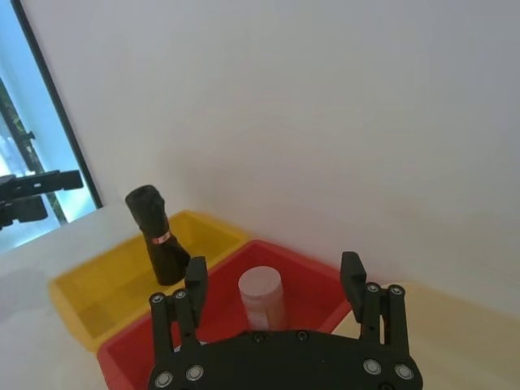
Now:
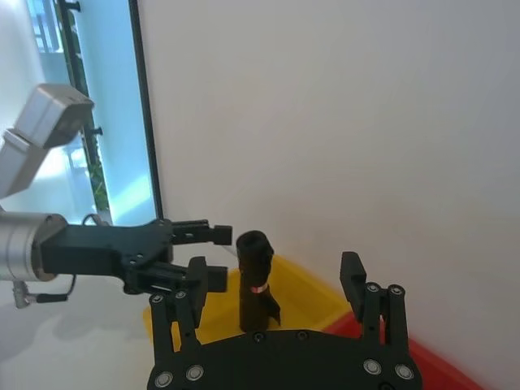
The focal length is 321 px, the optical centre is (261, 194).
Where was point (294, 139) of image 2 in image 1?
[172, 91]
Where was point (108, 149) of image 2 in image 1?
[42, 149]
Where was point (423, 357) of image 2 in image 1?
[306, 265]
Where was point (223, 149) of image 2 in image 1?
[125, 120]
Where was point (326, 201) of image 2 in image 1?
[211, 145]
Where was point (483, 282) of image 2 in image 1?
[336, 183]
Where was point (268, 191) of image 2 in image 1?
[169, 150]
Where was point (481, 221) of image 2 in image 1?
[319, 125]
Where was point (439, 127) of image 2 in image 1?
[266, 44]
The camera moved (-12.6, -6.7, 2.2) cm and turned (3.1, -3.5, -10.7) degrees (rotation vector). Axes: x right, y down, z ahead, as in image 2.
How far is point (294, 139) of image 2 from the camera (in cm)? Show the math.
In image 1: (172, 91)
Lens distortion: small
Corrected for the turn = (172, 91) rotated by (-3.1, 3.5, 10.7) degrees = (212, 99)
Shift in x = 212 - 294 = -82 px
Pixels from centre = 212 - 261 = -49 px
Depth = (focal length * move right - pixels from centre * move ahead) / shift = (321 * (-12.6) - (-49) * 2.2) / (-82) = (-4044.6 - (-107.8)) / (-82) = -3936.8 / (-82) = 48.0 cm
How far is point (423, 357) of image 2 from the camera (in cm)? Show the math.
In image 1: (306, 265)
Lens distortion: small
Corrected for the turn = (306, 265) rotated by (-3.1, 3.5, 10.7) degrees = (311, 293)
Shift in x = 311 - 423 = -112 px
Pixels from centre = 311 - 261 = 50 px
Depth = (focal length * move right - pixels from centre * move ahead) / shift = (321 * (-12.6) - 50 * 2.2) / (-112) = (-4044.6 - 110) / (-112) = -4154.6 / (-112) = 37.1 cm
